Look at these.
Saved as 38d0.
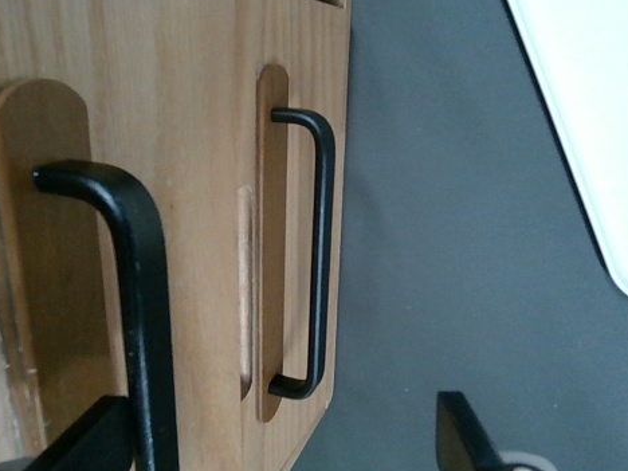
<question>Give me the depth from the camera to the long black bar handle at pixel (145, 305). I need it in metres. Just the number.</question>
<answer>0.136</answer>
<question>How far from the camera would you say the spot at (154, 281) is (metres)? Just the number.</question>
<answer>0.139</answer>
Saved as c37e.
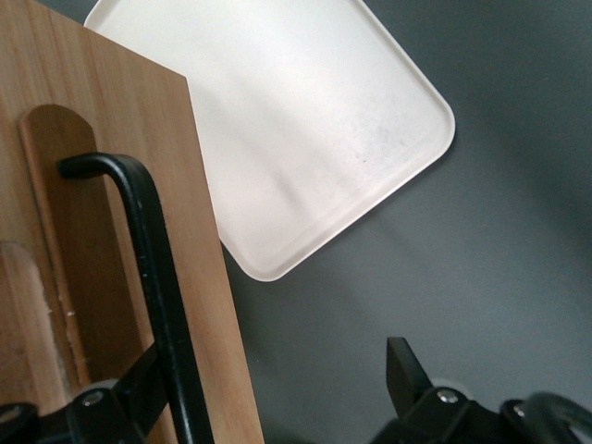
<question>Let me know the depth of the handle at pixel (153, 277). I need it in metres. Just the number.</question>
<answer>0.119</answer>
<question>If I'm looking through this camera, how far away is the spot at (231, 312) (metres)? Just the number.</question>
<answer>0.221</answer>
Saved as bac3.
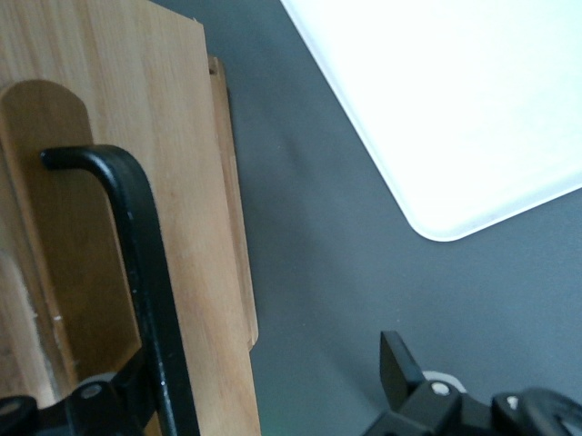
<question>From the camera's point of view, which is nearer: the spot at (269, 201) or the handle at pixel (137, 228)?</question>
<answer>handle at pixel (137, 228)</answer>
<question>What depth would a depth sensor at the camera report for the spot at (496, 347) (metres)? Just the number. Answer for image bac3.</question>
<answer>0.358</answer>
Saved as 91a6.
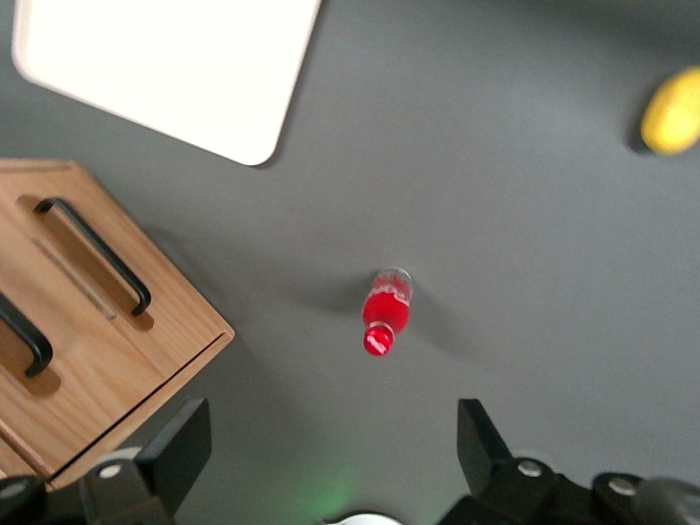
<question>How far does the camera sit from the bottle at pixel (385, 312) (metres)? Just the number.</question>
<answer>0.451</answer>
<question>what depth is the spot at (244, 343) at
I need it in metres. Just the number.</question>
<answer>0.647</answer>
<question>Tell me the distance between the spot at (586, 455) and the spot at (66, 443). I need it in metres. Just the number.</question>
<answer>0.655</answer>
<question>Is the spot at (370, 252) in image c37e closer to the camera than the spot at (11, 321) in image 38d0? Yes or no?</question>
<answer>No.</answer>
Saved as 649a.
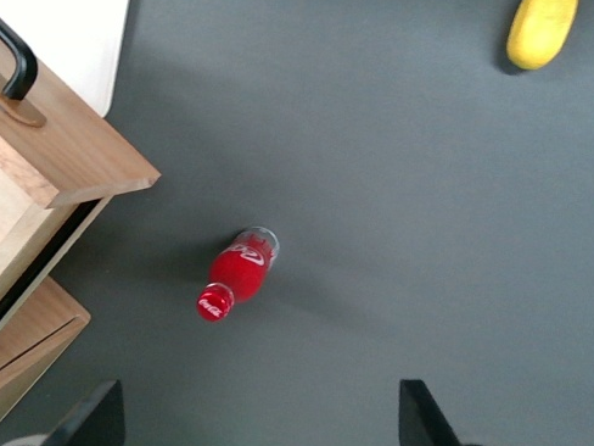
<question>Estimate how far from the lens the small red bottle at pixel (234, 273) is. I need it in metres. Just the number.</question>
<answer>0.443</answer>
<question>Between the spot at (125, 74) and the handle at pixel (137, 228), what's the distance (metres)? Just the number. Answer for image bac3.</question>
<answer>0.088</answer>
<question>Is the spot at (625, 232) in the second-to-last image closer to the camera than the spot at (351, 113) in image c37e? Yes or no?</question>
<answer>No.</answer>
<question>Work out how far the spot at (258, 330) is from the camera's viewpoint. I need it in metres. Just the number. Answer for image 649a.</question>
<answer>0.604</answer>
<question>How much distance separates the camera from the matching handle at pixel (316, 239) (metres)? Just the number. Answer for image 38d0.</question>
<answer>0.277</answer>
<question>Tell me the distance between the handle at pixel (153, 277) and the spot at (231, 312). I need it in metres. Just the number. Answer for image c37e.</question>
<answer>0.109</answer>
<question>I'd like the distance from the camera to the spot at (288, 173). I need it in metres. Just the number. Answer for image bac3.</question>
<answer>0.389</answer>
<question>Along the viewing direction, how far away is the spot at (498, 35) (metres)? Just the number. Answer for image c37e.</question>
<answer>0.311</answer>
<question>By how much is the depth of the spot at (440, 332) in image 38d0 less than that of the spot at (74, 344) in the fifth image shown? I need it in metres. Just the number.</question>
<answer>0.221</answer>
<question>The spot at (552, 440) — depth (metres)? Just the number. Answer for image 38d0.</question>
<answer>0.404</answer>
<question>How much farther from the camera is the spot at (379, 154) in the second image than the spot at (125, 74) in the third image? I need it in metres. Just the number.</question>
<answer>0.198</answer>
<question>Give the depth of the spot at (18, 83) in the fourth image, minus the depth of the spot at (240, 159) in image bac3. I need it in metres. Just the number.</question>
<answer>0.178</answer>
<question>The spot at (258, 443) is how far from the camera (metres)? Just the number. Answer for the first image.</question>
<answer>0.319</answer>
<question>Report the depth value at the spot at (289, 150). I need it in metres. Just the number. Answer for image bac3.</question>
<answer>0.381</answer>
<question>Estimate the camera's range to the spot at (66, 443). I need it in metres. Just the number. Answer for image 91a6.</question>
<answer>0.350</answer>
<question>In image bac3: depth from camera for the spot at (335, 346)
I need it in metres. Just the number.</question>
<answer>0.429</answer>
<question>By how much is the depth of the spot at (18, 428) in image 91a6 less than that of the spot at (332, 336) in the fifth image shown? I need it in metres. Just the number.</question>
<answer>0.265</answer>
